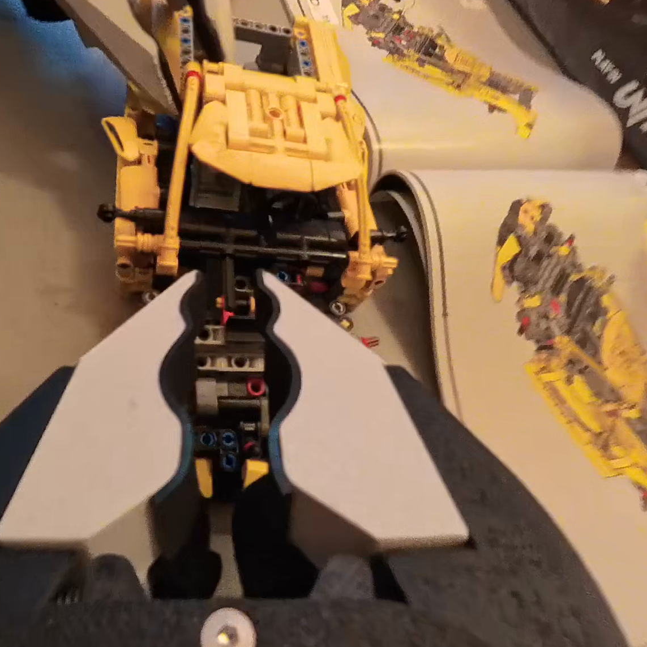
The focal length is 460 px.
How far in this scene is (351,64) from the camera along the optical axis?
0.321 meters

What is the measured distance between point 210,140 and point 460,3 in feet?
1.183

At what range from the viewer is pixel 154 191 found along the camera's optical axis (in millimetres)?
179

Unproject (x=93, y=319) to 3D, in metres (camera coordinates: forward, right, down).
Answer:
(0.185, -0.102, -0.002)

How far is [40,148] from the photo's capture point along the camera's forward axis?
0.209 metres

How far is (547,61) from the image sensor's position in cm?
43.1

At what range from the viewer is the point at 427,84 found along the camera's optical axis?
320 millimetres

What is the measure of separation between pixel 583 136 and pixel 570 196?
3.01 inches

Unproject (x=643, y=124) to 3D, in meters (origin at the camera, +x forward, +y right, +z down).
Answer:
(0.394, 0.230, -0.148)

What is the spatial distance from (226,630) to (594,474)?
0.821 ft

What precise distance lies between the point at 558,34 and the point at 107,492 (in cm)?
50.4

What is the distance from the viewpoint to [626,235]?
30.2 centimetres

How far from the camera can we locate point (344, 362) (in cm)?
9.9

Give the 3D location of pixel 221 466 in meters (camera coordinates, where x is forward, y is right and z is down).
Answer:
(0.160, -0.038, 0.052)

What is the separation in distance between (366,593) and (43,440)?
56 millimetres

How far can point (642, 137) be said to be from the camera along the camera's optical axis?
1.302ft

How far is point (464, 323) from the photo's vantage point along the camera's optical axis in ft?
0.800
